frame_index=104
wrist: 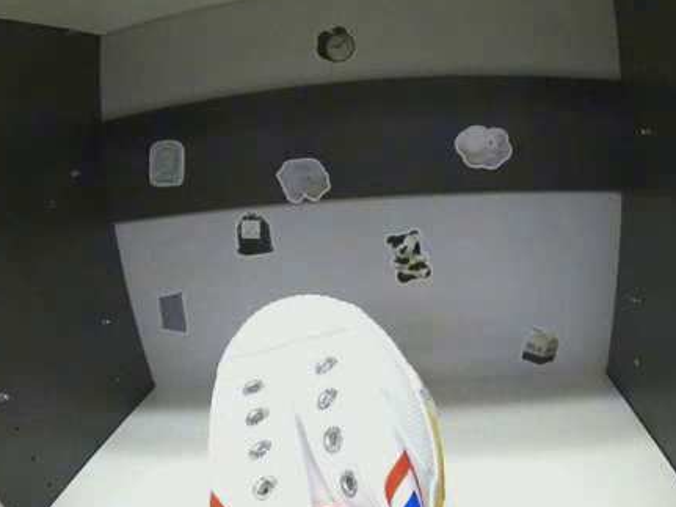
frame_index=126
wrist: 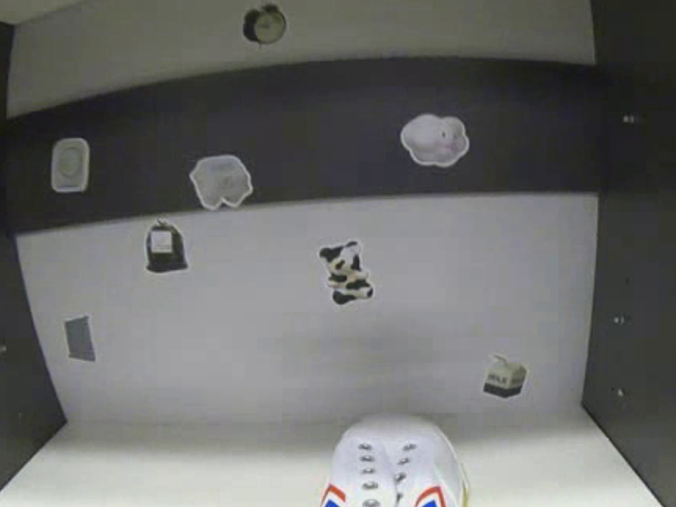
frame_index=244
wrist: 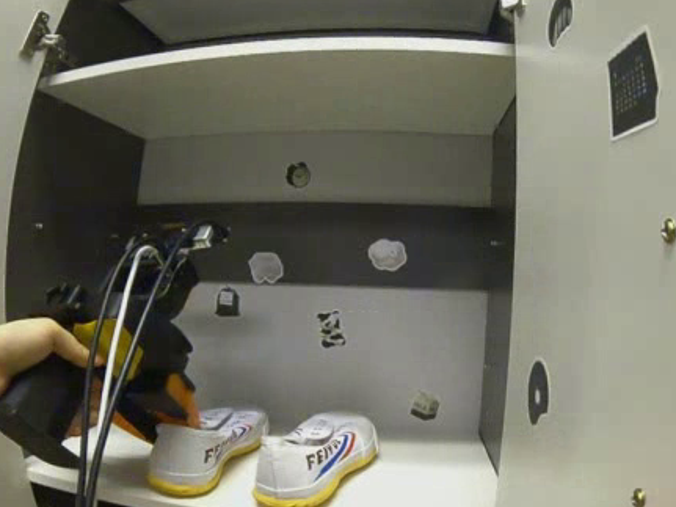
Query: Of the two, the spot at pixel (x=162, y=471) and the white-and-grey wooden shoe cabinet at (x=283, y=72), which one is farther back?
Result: white-and-grey wooden shoe cabinet at (x=283, y=72)
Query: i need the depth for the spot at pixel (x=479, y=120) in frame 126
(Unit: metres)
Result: 0.342
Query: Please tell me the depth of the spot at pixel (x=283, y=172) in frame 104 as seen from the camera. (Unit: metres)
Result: 0.436
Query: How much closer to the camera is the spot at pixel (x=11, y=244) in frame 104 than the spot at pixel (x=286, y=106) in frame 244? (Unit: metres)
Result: 0.226
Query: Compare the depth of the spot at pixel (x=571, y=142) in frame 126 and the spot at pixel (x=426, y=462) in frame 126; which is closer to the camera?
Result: spot at pixel (x=426, y=462) in frame 126
